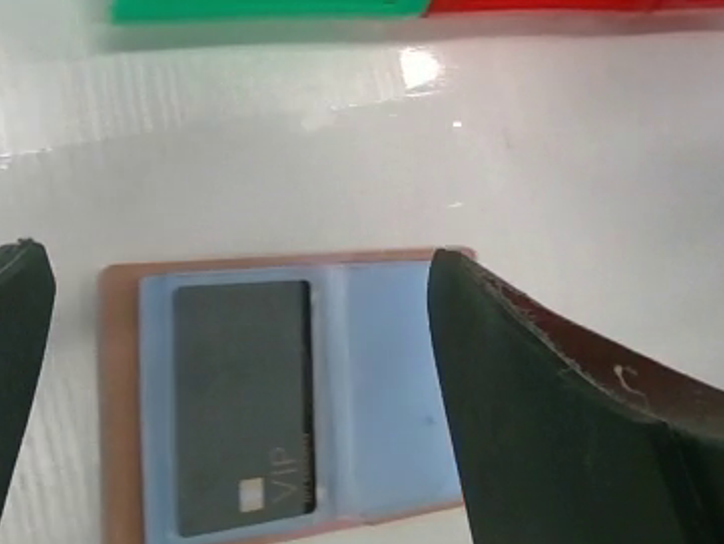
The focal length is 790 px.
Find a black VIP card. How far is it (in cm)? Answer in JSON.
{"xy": [241, 336], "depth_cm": 28.6}
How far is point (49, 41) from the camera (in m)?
0.273
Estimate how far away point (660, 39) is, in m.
0.388
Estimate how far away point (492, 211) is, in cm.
33.9
